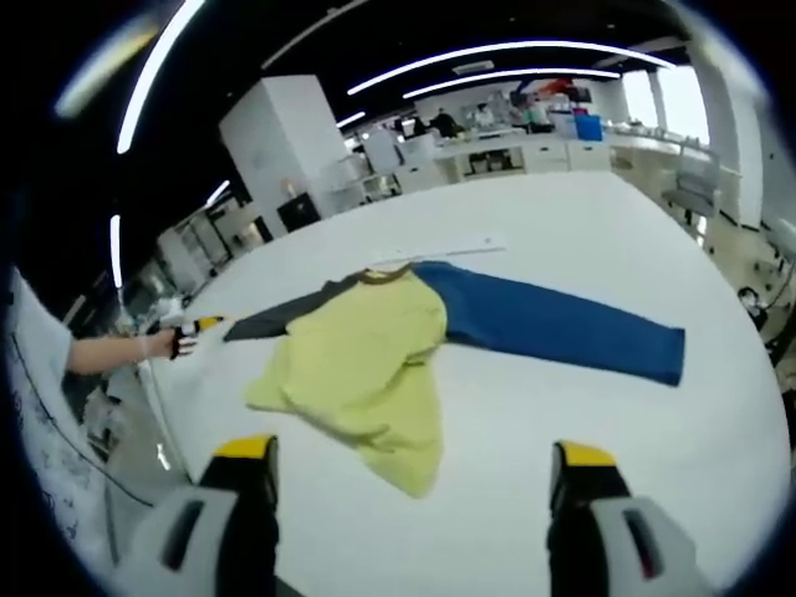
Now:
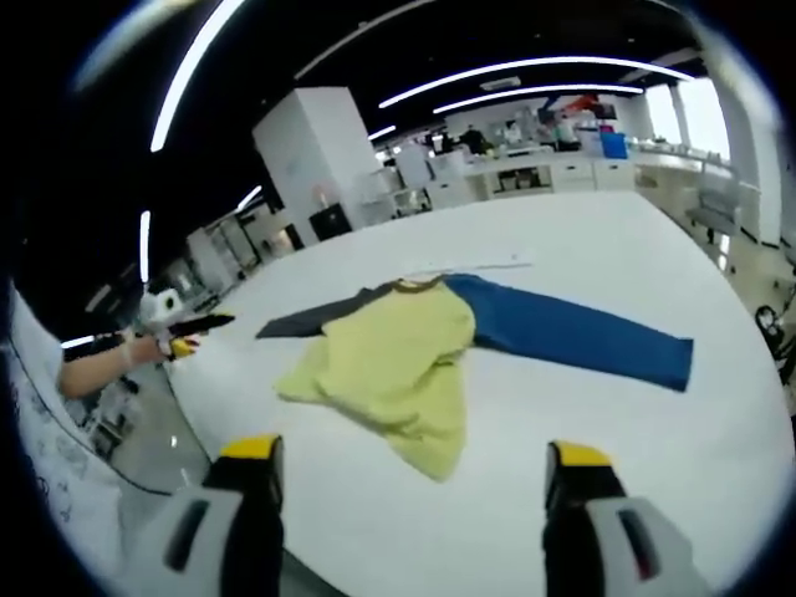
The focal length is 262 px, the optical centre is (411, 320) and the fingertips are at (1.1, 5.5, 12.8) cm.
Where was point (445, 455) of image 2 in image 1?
[421, 470]
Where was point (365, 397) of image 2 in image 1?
[331, 405]
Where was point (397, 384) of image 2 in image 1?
[365, 390]
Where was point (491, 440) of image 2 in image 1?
[471, 450]
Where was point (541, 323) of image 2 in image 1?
[519, 314]
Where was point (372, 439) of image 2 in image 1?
[343, 452]
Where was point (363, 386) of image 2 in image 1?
[330, 392]
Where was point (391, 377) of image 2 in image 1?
[358, 381]
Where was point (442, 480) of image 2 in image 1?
[419, 496]
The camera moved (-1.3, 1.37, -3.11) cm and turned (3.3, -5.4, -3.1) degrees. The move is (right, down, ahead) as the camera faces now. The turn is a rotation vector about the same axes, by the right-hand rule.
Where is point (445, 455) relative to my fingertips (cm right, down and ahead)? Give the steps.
Match in image 1: (421, 470)
Lens distortion: noticeable, but triangulation still works here
Corrected for the turn = (421, 470) rotated by (-3.3, 5.4, 3.1) degrees = (438, 493)
Shift in y = 493 - 455 = 38 px
Pixels from centre = 493 - 320 = 173 px
Depth = (focal length * move down - pixels from centre * move ahead) / shift = (262 * 1.37 - 173 * (-3.11)) / 38 = (358.94 - (-538.03)) / 38 = 896.97 / 38 = 23.6 cm
Right of the camera ~ 3.5 cm
Down from the camera ~ 13.6 cm
Offset = (right, down, depth) - fingertips = (3.5, 13.6, 23.6) - (1.1, 5.5, 12.8) = (2.4, 8.1, 10.8) cm
Between the fingers? no
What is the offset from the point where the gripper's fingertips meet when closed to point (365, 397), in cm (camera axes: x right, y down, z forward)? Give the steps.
Match in image 1: (331, 405)
Lens distortion: too large to triangulate
Depth by eye ~ 30.7 cm
Right of the camera ~ -5.6 cm
Down from the camera ~ 9.4 cm
Offset = (right, down, depth) - fingertips = (-5.6, 9.4, 30.7) - (1.1, 5.5, 12.8) = (-6.7, 3.9, 17.9) cm
Between the fingers? no
